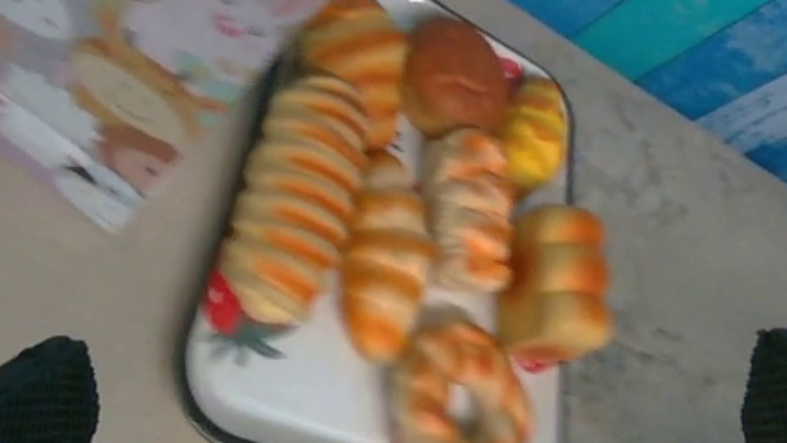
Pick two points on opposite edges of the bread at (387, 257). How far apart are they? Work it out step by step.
True span ≈ 11.4 cm
Endpoints: (363, 354), (408, 176)
Apparent span = √((408 - 363)² + (354 - 176)²) = 184 px
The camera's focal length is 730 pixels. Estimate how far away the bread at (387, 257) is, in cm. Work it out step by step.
Depth = focal length × true span / apparent span = 730 × 11.4 / 184 = 45.2 cm
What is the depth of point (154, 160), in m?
0.308
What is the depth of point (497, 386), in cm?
45.0
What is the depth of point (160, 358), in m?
0.367
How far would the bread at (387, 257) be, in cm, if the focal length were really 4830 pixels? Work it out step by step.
Depth = focal length × true span / apparent span = 4830 × 11.4 / 184 = 299.2 cm
